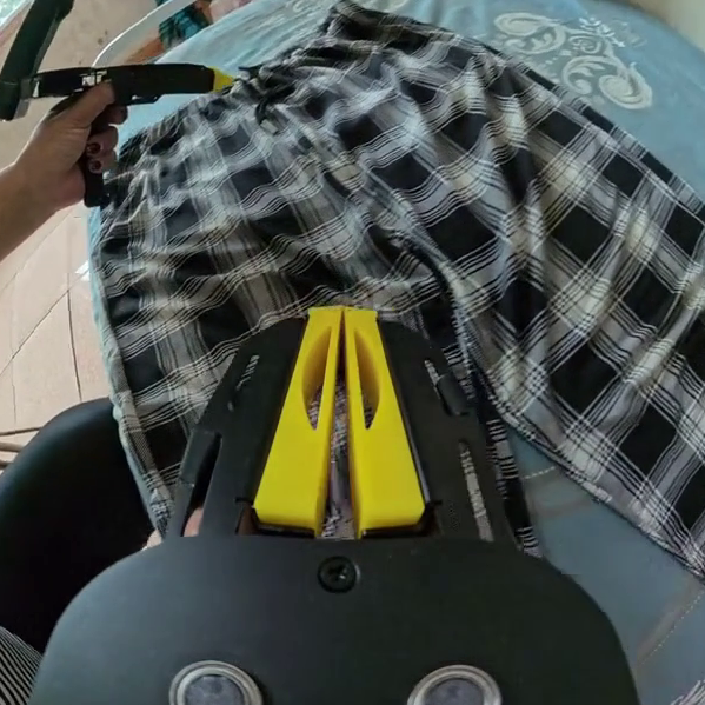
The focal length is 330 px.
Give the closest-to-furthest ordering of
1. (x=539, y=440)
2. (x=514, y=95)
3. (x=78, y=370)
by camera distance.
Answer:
(x=539, y=440) → (x=514, y=95) → (x=78, y=370)

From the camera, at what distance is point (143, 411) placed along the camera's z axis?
0.24 metres

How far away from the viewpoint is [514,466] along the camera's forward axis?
0.20m

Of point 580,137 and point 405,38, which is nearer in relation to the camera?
point 580,137

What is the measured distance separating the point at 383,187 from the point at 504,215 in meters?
0.10

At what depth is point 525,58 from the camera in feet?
0.87

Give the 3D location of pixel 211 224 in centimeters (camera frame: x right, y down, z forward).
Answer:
(-13.4, -12.0, 28.0)

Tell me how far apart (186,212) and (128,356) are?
15.5cm

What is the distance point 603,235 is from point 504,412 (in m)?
0.17

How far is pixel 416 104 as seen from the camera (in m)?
0.27

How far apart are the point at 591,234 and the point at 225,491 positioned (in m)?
0.29

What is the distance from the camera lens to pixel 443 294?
0.22 meters

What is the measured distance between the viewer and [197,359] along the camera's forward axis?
249 mm

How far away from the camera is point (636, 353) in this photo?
18.8 centimetres

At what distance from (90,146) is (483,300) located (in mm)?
338

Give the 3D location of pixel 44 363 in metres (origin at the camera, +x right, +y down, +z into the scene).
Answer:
(-1.270, 0.076, 1.005)

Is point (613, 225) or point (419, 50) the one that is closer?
point (613, 225)

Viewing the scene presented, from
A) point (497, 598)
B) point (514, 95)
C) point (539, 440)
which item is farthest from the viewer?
point (514, 95)

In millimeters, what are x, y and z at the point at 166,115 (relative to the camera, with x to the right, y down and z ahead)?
(-260, -326, 341)

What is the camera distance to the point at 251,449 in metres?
0.07

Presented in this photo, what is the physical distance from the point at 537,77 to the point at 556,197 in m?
0.18

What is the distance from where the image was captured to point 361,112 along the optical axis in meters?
0.28
